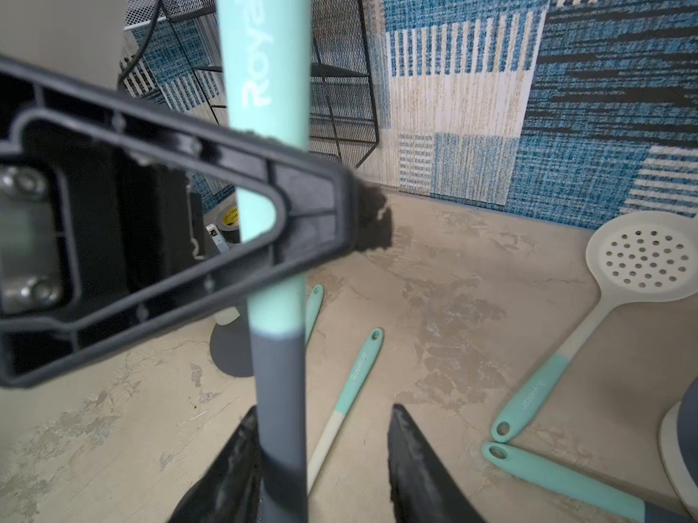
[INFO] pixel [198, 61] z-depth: 64 centimetres
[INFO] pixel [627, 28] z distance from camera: 34 centimetres
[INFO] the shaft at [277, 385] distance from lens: 7 centimetres
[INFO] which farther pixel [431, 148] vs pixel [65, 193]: pixel [431, 148]
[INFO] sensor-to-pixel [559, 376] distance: 32 centimetres
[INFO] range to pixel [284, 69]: 6 centimetres
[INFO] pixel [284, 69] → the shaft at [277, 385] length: 7 centimetres
